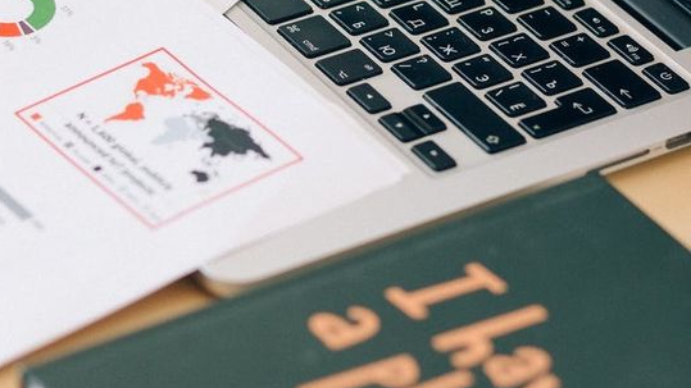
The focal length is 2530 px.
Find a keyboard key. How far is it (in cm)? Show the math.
Pixel: (474, 118)
Edge pixels: (435, 88), (514, 147)
Size in pixels = sqrt((514 - 435)^2 + (147 - 88)^2) = 99 px
Real size: about 3.0 cm
Depth = focal length * real size / size in pixels = 2530 * 3.0 / 99 = 76.7 cm
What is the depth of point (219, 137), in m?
0.743
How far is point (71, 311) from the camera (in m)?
0.691
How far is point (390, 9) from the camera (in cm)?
80.0
